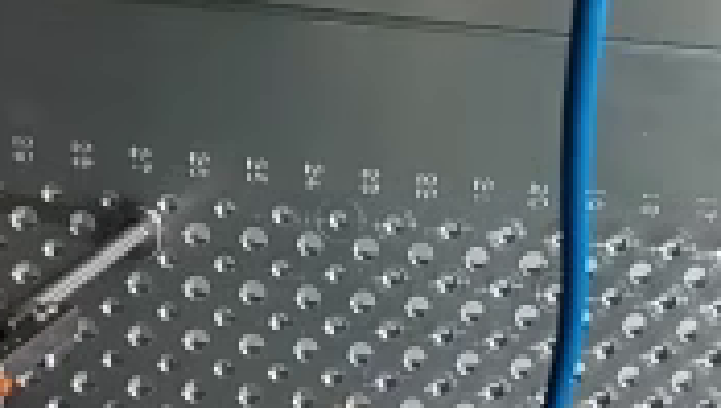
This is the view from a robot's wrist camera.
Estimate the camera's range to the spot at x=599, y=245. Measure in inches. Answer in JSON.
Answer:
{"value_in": 17.3}
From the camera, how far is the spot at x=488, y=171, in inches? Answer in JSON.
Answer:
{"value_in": 17.3}
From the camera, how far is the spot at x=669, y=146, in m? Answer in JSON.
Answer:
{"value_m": 0.427}
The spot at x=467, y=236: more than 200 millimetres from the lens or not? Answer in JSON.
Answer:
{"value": true}
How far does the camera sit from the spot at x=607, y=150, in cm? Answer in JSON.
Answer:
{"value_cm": 43.1}
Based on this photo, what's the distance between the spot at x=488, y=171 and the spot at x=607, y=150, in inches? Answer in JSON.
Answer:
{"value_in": 1.7}
